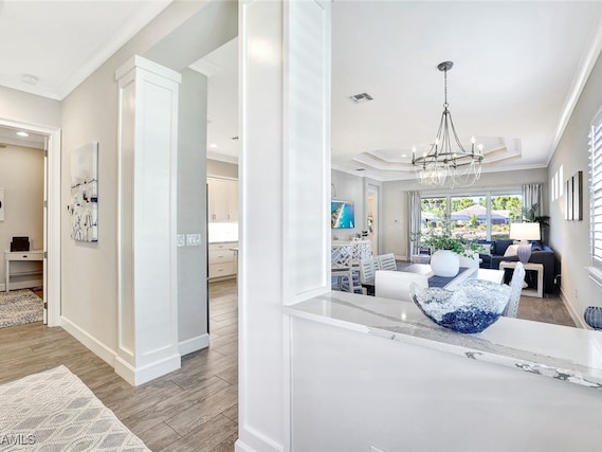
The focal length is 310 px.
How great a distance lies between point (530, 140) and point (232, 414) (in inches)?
250

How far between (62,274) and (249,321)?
3130 millimetres

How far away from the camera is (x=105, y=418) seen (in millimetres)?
1935

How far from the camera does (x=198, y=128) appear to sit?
2940 millimetres

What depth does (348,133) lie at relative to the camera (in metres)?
5.31

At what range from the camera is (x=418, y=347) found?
1.07m

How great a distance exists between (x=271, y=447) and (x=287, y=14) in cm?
206

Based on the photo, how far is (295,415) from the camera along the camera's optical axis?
1.41m

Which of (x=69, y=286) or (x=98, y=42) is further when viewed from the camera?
(x=69, y=286)

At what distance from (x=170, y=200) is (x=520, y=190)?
880 centimetres

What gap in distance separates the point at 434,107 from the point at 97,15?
3677 mm

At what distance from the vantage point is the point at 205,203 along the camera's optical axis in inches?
120

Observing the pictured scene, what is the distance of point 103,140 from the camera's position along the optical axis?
278cm

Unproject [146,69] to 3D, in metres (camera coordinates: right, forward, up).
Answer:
(-1.19, 2.40, 1.21)

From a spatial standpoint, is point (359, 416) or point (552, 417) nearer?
point (552, 417)

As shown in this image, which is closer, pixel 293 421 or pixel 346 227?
pixel 293 421

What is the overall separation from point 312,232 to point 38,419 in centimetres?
207

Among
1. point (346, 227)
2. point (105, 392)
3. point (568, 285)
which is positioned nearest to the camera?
point (105, 392)

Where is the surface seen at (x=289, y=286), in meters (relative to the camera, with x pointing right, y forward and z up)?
(-0.05, 1.44, -0.28)

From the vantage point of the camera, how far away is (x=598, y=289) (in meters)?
2.68

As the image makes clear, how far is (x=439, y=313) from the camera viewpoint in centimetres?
105

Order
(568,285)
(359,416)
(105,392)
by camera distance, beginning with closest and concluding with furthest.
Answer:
(359,416) < (105,392) < (568,285)

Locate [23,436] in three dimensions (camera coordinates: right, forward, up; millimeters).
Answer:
(-1589, 1778, -1207)
